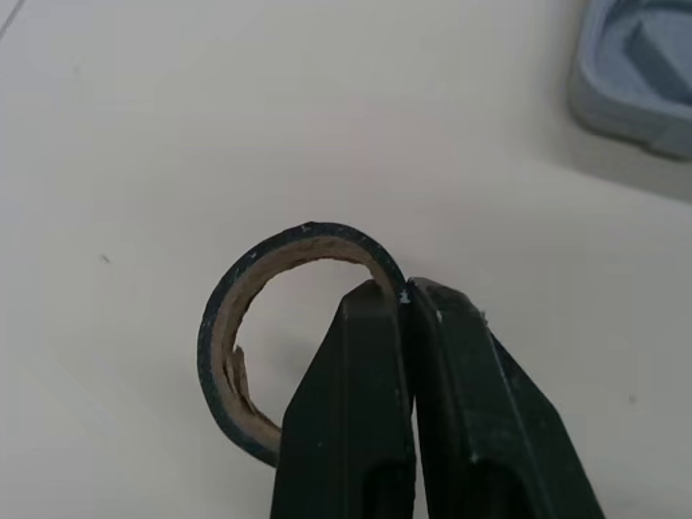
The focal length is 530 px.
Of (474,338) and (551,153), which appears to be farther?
(551,153)

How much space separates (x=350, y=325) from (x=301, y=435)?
0.019 meters

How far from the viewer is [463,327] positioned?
75mm

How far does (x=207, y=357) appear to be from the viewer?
8.6 cm

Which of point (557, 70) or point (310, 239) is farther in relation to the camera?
point (557, 70)

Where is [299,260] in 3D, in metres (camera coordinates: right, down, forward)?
(-0.008, 0.000, 0.098)

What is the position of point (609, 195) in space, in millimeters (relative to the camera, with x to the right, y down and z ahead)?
(74, -18, 146)

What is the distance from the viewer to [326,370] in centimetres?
7.1

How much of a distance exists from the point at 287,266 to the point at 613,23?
12.5 centimetres

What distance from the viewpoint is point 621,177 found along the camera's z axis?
5.78 inches

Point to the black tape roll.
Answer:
(205,345)

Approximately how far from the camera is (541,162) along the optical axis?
0.150m

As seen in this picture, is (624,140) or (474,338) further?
(624,140)

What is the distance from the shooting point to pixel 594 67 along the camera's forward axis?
140 millimetres

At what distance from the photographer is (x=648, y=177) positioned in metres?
0.146

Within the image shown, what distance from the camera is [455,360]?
6.9cm

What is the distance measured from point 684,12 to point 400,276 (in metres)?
0.131

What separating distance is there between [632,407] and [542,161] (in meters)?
0.069
